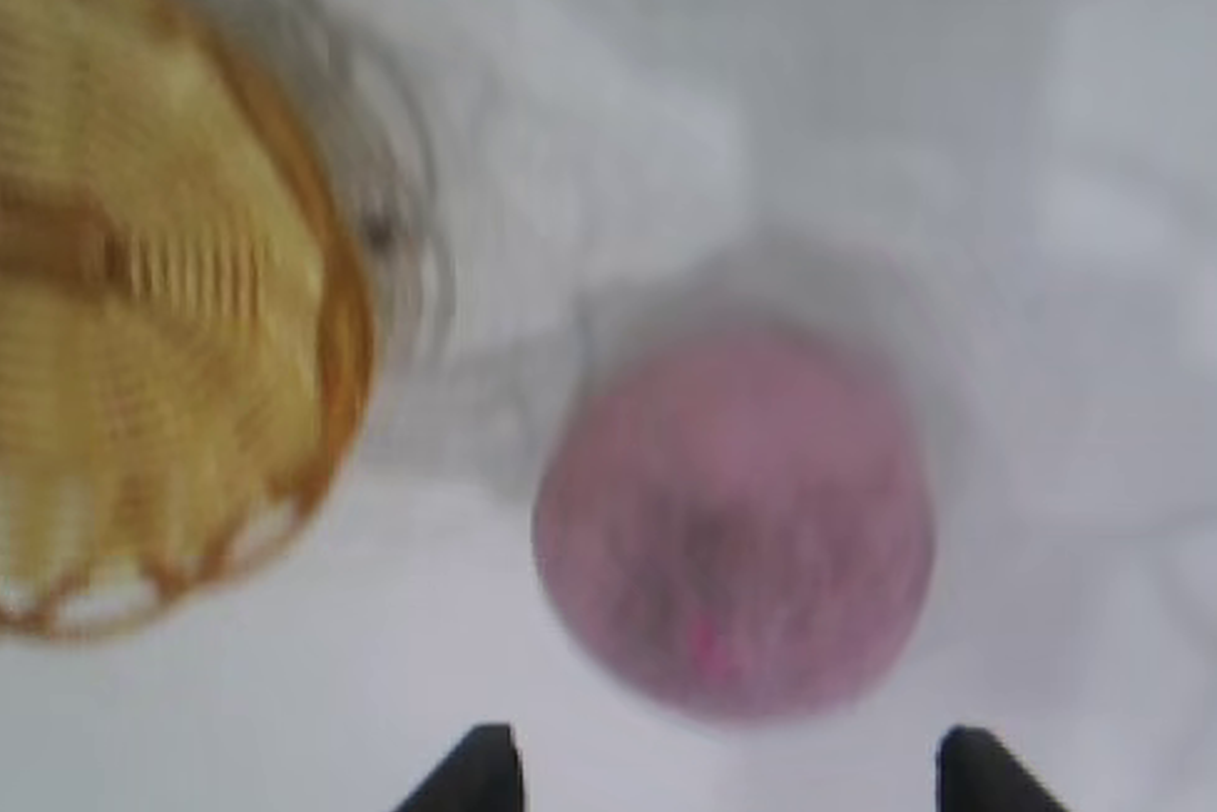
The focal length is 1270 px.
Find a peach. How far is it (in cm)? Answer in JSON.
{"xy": [732, 524], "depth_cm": 18.7}
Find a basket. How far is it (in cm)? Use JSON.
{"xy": [118, 295], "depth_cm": 20.6}
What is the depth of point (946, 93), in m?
0.197
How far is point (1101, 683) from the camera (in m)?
0.241
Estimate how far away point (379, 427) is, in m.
0.225
